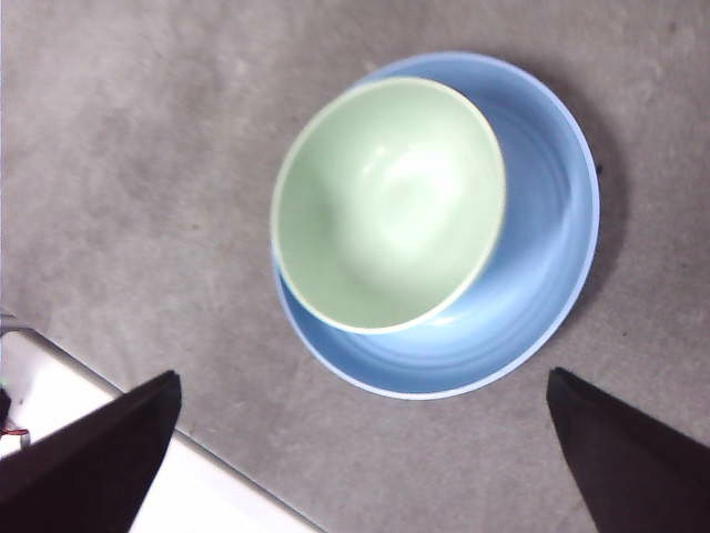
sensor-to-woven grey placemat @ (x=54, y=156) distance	not found
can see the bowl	1
